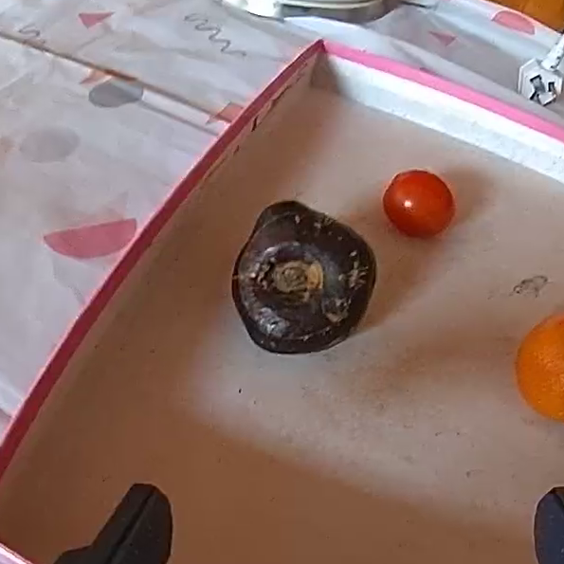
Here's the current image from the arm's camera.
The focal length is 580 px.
1. To list the big dark fruit at pixel <306, 276> ahead of the small red tomato at pixel <416, 203> when naming things across the image from one edge to the other, which edge, right or left, do you begin at?
Left
2. If you trim the photo inward from its right edge, which gets cut off first, the small red tomato at pixel <416, 203> or the big dark fruit at pixel <306, 276>?
The small red tomato
